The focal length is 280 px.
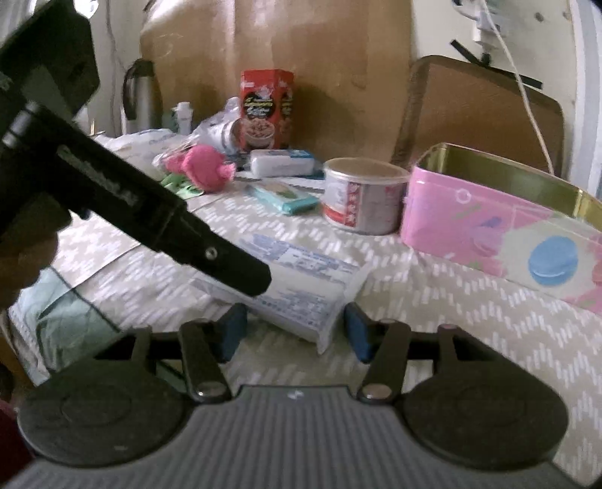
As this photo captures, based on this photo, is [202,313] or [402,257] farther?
[402,257]

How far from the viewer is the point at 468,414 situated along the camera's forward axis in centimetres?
4.1

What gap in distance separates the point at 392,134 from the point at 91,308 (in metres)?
0.567

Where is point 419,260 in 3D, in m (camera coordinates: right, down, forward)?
(0.099, 0.016, 0.208)

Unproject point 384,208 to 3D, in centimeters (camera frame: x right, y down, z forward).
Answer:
(7.9, -2.8, 23.7)

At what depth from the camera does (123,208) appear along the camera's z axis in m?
0.086

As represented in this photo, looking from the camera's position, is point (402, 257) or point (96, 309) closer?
point (96, 309)

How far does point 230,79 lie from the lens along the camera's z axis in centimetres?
59.5

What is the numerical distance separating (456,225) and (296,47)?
20.79 inches

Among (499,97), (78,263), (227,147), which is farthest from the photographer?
(227,147)

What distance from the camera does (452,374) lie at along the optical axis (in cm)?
5.4

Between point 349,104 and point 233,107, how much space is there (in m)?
0.268

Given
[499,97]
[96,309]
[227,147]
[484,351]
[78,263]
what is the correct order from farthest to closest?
[227,147] → [499,97] → [78,263] → [96,309] → [484,351]

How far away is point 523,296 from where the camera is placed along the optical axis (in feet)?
0.534

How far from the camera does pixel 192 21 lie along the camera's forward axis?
53.9cm

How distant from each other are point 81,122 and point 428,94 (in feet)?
3.229

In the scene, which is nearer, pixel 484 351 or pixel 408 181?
pixel 484 351

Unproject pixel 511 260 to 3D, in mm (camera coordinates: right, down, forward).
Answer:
(175, 16, 176)

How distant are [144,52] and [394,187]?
0.865 meters

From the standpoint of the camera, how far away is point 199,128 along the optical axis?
0.604m

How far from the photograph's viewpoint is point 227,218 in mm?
270

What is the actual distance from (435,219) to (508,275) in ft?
0.271

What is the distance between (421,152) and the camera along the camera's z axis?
49.7cm
